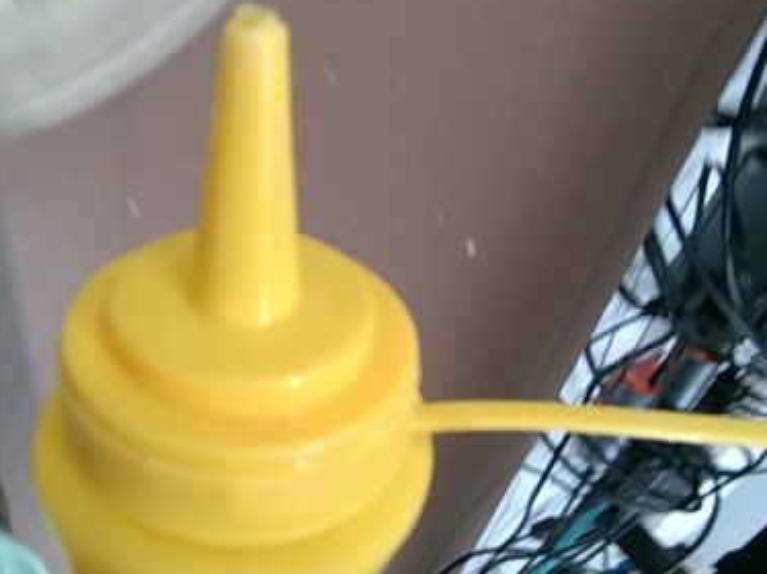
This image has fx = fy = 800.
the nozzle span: 3.4 centimeters
